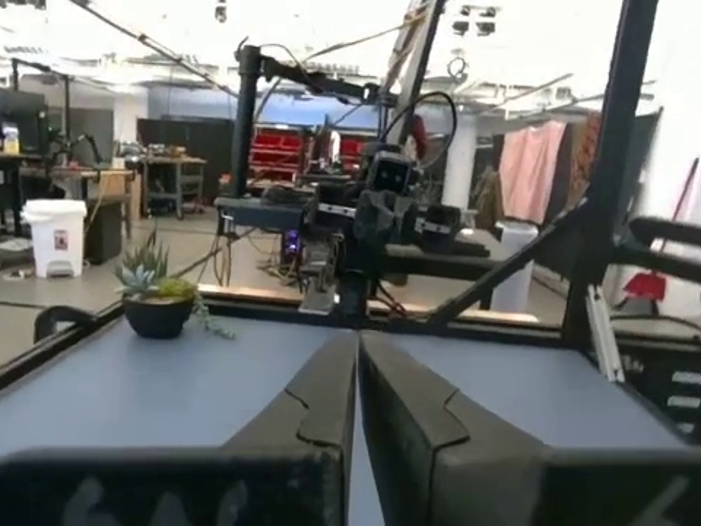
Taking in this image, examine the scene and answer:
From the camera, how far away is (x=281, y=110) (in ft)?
15.458

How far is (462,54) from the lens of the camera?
4.691 m

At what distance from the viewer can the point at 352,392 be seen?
0.247 ft

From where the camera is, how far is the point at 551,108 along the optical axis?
16.122 ft

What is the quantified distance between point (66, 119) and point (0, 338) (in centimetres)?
324.6

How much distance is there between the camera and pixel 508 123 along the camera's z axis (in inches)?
193.95

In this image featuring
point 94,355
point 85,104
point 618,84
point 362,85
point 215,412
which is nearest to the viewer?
point 215,412

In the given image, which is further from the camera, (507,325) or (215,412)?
(507,325)

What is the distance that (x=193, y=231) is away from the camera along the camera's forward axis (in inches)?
208.74

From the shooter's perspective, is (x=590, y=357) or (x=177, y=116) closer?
(x=590, y=357)

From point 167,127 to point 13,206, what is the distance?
1.805 metres

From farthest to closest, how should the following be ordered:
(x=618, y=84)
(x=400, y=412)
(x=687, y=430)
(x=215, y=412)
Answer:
1. (x=687, y=430)
2. (x=618, y=84)
3. (x=215, y=412)
4. (x=400, y=412)

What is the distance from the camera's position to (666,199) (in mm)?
3847

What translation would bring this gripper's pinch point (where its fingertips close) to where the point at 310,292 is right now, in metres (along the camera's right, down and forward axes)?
(-0.076, 0.034, 0.748)

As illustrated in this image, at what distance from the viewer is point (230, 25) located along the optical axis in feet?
15.498

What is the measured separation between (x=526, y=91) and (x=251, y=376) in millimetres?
4951

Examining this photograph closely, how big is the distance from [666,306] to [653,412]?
3.920 metres

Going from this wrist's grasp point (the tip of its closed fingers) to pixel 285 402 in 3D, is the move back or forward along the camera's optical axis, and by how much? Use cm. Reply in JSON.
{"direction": "back", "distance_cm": 4.0}

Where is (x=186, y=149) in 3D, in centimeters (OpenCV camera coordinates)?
(-191.5, -131.4, 536.2)

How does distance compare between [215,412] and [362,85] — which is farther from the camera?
[362,85]

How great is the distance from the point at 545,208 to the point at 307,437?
5.362 metres

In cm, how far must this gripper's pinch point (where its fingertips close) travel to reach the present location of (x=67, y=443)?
40.7

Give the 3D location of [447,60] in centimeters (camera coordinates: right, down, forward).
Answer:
(93.4, -197.2, 470.3)

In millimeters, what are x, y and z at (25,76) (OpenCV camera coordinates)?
(-3514, -2016, 4822)

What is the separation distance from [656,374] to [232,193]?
103.4cm

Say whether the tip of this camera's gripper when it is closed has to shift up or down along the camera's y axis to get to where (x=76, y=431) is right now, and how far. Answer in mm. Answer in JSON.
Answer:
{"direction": "down", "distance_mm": 136}

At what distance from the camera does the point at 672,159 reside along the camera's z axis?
3.821 meters
